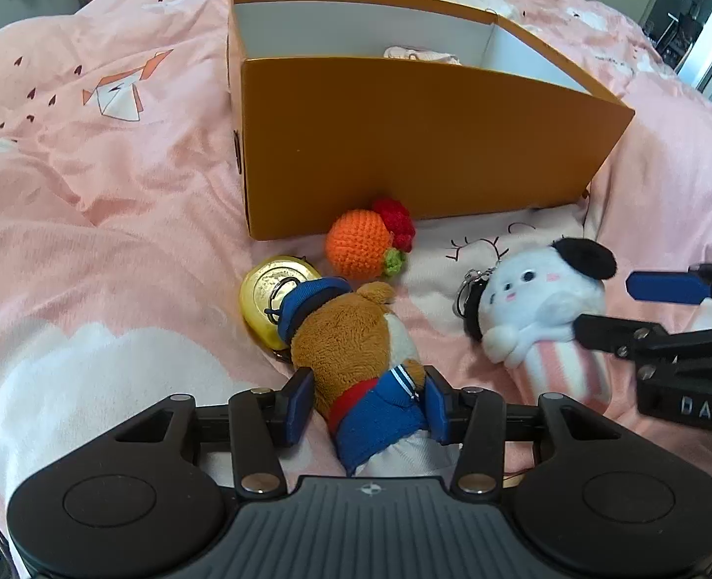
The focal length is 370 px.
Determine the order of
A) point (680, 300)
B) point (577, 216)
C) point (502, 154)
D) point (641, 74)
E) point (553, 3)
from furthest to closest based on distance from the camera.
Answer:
point (553, 3) > point (641, 74) > point (577, 216) > point (502, 154) > point (680, 300)

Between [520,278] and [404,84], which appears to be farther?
[520,278]

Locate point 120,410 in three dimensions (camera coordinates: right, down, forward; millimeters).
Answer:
(-76, 39, 96)

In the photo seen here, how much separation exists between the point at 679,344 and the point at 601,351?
0.046 m

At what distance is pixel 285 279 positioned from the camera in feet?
0.648

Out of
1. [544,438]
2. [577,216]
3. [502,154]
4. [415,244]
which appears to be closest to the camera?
[544,438]

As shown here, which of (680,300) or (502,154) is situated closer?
(680,300)

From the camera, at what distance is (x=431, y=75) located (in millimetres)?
149

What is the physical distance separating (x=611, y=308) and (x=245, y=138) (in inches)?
11.17

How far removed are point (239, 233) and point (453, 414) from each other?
178 mm

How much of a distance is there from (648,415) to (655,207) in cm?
23.8

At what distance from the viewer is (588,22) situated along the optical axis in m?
0.680

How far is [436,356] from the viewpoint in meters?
0.208

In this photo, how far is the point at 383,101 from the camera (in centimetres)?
15.4

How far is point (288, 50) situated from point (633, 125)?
1.170 ft

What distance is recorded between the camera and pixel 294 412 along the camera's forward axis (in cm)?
9.7

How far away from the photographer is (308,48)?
29.5 centimetres

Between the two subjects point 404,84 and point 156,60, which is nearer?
point 404,84

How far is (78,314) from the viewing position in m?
0.119

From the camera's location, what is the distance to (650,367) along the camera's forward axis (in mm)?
109

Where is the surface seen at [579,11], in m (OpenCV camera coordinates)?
(0.663, -0.844, 0.718)

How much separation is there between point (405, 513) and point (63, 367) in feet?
0.408

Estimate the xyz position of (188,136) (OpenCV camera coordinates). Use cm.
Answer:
(-13.0, -11.7, 24.8)
